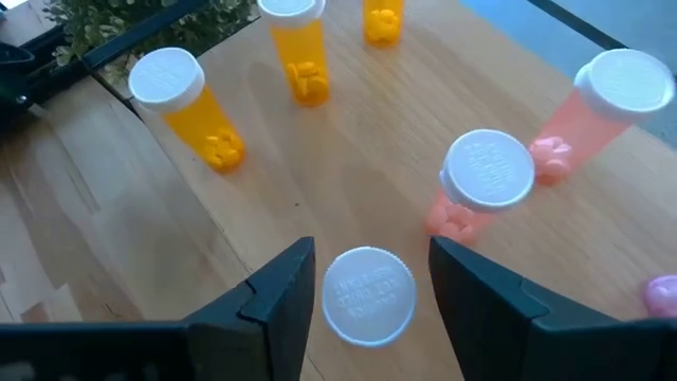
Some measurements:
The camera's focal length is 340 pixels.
Input: If the goal is to move the gripper toward the white-capped light pink medicine bottle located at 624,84, is the correct sideways direction left or right?
Output: right
Input: In this image, would the white cap located at 370,286 be right or left of the white-capped light pink medicine bottle?
Output: left
Input: On screen, relative to the white-capped light pink medicine bottle, is the white cap located at 370,286 up or down?
Output: down
